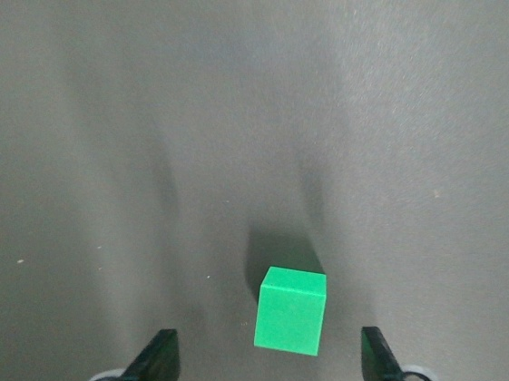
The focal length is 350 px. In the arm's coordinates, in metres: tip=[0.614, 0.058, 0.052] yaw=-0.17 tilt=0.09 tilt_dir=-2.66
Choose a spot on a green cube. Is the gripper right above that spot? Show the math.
Green cube: pixel (290, 310)
Spot straight below the gripper: (276, 332)
Offset right in the image: about 0.008 m
Offset up in the image: about 0.013 m
Image right, in the arm's axes = (cos(yaw), sin(yaw)) = (cos(-0.17), sin(-0.17)) = (0.986, -0.169)
Image up, in the arm's axes = (-sin(yaw), cos(yaw)) = (0.169, 0.986)
Move = offset right * image right + offset up * image up = 0.008 * (0.986, -0.169) + 0.013 * (0.169, 0.986) = (0.010, 0.011) m
Target = tip + move = (0.614, 0.058) + (0.010, 0.011) = (0.624, 0.069) m
Length of the move = sqrt(0.010^2 + 0.011^2) = 0.015 m
Lined up (within 0.02 m)? 0.015 < 0.02, so yes
